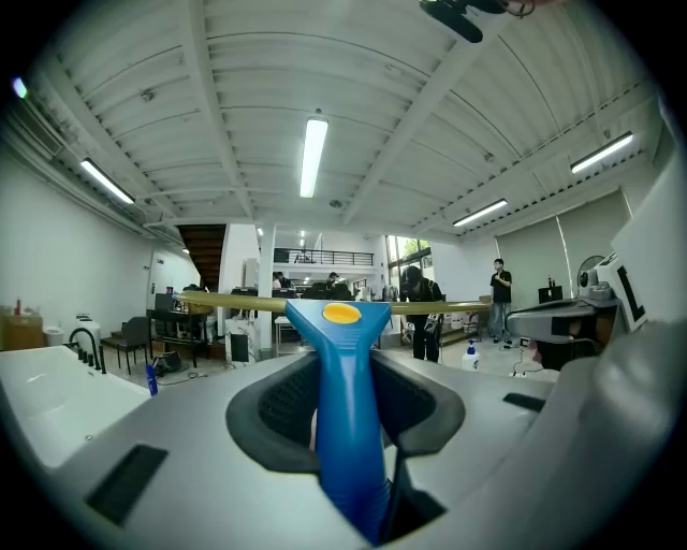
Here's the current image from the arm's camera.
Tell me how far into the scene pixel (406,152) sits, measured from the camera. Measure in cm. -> roughly 185.1 cm
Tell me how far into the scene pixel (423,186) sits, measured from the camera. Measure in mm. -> roughly 2542 mm
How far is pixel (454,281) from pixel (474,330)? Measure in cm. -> roughly 185.7 cm
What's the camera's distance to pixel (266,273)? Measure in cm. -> roughly 306.8 cm
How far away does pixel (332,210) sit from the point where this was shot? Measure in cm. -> roughly 344.2 cm
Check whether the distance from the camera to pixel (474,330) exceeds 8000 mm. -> no
